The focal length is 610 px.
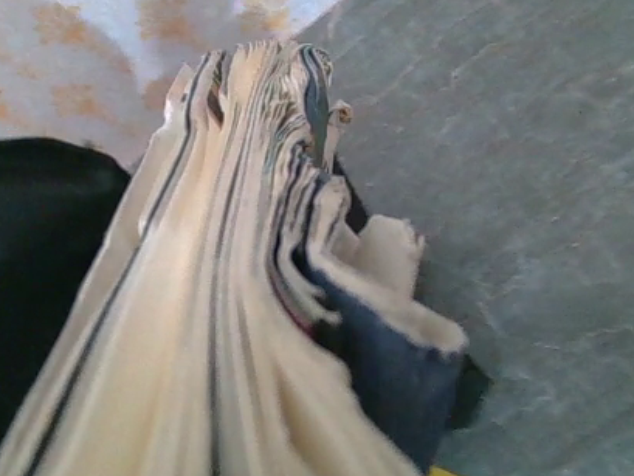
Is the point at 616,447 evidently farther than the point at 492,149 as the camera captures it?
No

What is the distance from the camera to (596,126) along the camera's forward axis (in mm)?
351

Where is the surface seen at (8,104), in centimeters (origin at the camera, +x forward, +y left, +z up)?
(60.5, 32.2, 13.9)

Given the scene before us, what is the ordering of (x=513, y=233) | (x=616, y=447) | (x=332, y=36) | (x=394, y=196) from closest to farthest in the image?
(x=616, y=447), (x=513, y=233), (x=394, y=196), (x=332, y=36)

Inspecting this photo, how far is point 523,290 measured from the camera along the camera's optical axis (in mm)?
344

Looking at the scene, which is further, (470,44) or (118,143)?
(118,143)

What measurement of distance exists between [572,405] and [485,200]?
12.9 cm

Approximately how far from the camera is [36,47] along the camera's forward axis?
1.806 ft

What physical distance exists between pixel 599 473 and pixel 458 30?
301 millimetres

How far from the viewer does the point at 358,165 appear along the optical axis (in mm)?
456

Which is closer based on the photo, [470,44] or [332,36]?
[470,44]

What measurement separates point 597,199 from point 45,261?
11.17 inches

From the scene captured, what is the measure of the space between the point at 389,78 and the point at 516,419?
26.5cm

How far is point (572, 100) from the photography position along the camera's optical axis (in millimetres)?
366

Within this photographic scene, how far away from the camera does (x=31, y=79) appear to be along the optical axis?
1.908 feet

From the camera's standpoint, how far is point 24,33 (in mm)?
536

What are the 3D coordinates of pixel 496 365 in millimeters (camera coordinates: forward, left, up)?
(338, -97, -69)

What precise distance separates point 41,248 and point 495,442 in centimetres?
24.7

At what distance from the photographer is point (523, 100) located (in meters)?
0.387

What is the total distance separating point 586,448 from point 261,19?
1.431 ft

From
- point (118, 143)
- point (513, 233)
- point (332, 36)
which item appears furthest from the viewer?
point (118, 143)

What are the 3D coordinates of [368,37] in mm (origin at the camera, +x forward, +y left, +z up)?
(501, -42, 165)

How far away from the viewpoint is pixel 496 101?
39.9 cm
